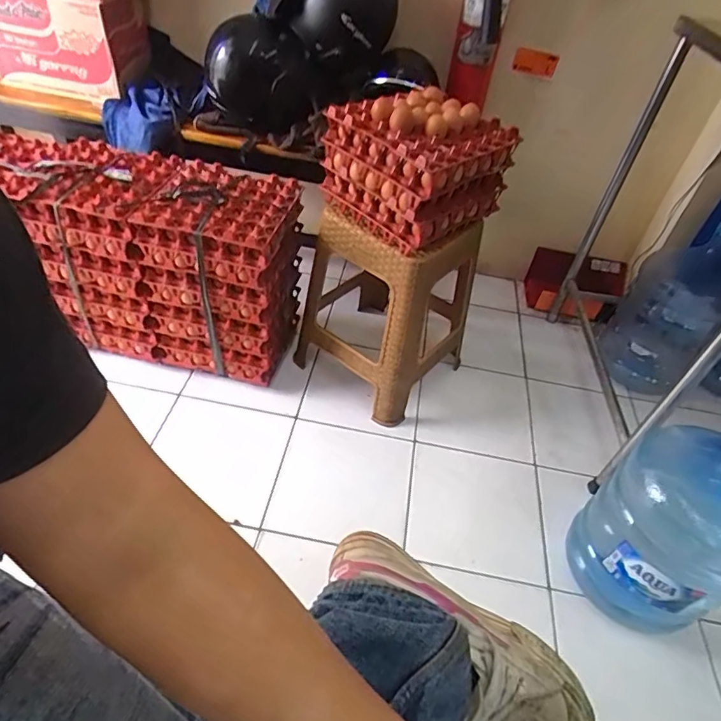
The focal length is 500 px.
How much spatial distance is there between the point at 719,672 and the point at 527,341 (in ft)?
3.188

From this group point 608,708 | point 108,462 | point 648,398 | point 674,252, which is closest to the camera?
point 108,462

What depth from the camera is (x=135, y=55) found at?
4.925 ft

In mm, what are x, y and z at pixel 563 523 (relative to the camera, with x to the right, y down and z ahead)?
(458, 367, 1125)

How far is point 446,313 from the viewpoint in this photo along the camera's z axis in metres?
1.421

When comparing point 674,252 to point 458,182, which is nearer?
point 458,182

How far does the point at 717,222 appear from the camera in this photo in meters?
1.202

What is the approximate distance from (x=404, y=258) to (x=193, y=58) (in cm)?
110.0

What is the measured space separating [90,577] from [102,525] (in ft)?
0.083

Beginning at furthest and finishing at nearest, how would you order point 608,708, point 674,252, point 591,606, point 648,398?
point 648,398 > point 674,252 > point 591,606 > point 608,708

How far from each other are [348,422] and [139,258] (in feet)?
2.078

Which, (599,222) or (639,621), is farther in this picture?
(599,222)

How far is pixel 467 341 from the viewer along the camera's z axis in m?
1.555

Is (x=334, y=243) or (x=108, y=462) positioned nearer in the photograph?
(x=108, y=462)

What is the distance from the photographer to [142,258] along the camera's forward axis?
3.675 feet

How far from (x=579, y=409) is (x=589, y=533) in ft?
1.589

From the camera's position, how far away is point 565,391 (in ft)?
4.775

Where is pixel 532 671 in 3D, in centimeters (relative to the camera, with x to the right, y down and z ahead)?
(15.9, 28.8, 46.2)

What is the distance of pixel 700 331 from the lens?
1.236 metres

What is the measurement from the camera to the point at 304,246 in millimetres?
1663

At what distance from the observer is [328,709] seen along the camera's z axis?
0.282m

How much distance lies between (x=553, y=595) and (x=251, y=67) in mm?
1451

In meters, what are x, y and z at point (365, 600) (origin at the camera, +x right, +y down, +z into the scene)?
(0.005, 0.210, 0.437)
